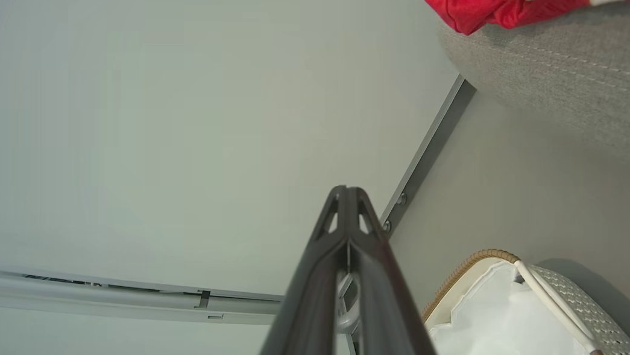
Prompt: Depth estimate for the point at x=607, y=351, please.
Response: 24.2 centimetres.

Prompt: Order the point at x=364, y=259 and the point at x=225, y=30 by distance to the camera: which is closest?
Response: The point at x=364, y=259.

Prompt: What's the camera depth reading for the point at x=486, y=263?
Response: 39.5 centimetres.

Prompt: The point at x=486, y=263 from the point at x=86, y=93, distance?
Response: 71.4 centimetres.

